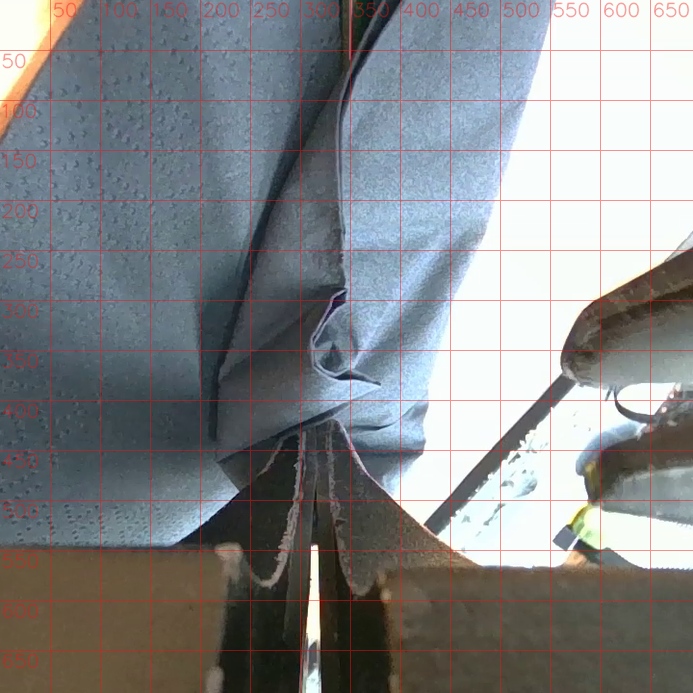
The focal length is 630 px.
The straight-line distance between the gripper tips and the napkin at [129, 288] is 0.069 m.
